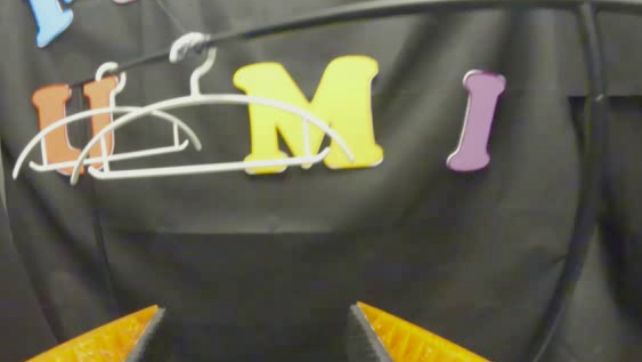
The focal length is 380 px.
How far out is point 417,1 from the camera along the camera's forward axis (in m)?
0.28

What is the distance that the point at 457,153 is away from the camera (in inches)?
34.95

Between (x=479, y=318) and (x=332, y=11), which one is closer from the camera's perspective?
(x=332, y=11)

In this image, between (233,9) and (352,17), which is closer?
(352,17)

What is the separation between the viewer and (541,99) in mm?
867

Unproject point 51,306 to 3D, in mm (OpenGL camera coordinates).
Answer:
(-891, -506, -930)

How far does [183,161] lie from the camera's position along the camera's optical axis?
873 millimetres

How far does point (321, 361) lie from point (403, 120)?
2.839 ft

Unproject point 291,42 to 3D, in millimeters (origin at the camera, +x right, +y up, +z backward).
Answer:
(-64, 390, -854)

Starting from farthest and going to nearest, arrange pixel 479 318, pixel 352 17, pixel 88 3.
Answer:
pixel 479 318
pixel 88 3
pixel 352 17

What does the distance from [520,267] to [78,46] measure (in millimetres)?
1488

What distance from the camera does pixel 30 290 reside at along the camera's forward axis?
883mm

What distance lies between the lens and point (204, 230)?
0.90 metres

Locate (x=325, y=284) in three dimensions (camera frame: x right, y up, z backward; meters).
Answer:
(0.019, -0.320, -0.963)

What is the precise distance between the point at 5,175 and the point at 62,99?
0.37 meters

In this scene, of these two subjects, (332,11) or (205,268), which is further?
(205,268)

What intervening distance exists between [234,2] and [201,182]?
545 millimetres

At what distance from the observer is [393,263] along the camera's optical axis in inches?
37.61

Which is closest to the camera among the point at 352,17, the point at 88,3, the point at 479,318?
the point at 352,17

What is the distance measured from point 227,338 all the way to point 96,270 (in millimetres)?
469

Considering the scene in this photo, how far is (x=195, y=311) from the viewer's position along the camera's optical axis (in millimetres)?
945

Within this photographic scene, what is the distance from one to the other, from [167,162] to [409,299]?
2.604 feet

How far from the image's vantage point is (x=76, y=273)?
92.7 cm
